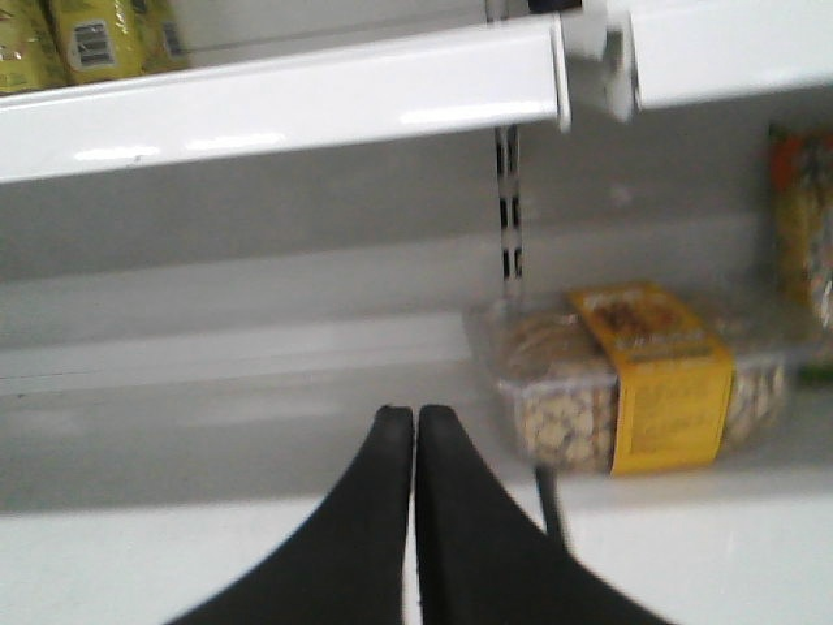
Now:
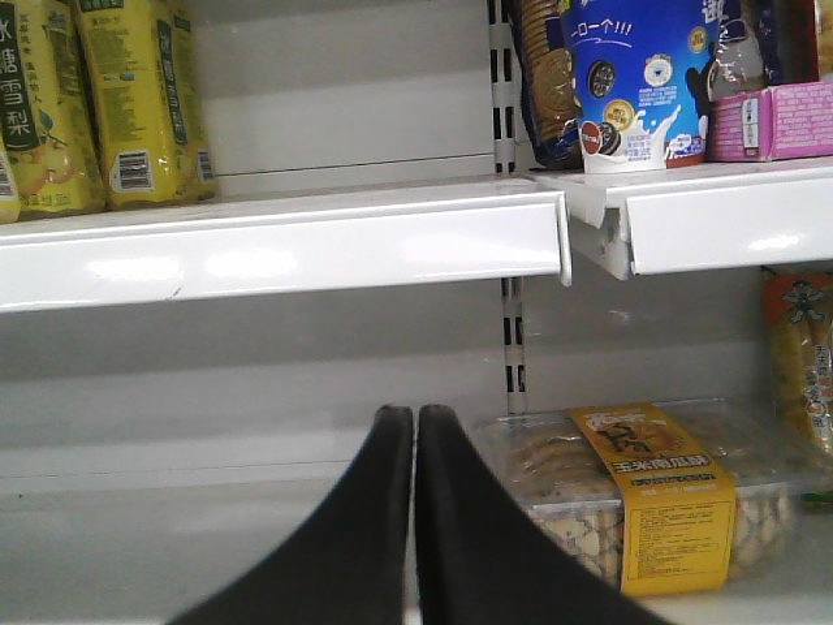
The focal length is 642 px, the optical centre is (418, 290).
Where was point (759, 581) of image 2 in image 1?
[754, 449]
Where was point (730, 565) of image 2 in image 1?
[723, 440]
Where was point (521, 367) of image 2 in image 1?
[518, 252]
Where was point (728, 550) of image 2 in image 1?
[721, 424]
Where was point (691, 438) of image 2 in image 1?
[691, 313]
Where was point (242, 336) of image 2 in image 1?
[229, 229]
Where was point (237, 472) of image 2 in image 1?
[234, 365]
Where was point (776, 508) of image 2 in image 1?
[771, 382]
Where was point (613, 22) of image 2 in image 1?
out of view
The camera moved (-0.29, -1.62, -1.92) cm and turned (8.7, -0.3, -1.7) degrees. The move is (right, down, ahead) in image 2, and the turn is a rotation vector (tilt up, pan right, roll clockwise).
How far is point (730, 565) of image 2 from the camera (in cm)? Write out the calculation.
Match in image 1: (723, 440)
Lens distortion: small
Corrected for the turn = (723, 440) rotated by (-8.7, 0.3, 1.7) degrees = (736, 558)
Shift in y = 558 - 565 = -7 px, too small to triangulate
Depth ~ 45.2 cm
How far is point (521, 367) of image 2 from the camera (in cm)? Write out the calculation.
Match in image 1: (518, 252)
Lens distortion: small
Corrected for the turn = (518, 252) rotated by (-8.7, 0.3, 1.7) degrees = (521, 353)
Shift in y = 353 - 367 = -14 px
Pixels from centre = 353 - 290 = 63 px
Depth = (focal length * move down - pixels from centre * move ahead) / shift = (642 * (-1.62) - 63 * (-1.92)) / (-14) = (-1040.04 - (-120.96)) / (-14) = -919.08 / (-14) = 65.6 cm
